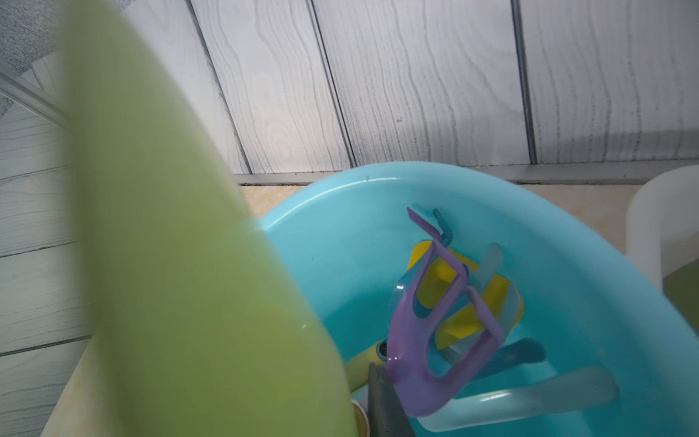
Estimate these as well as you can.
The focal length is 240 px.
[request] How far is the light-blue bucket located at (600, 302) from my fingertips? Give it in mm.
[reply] 96 millimetres
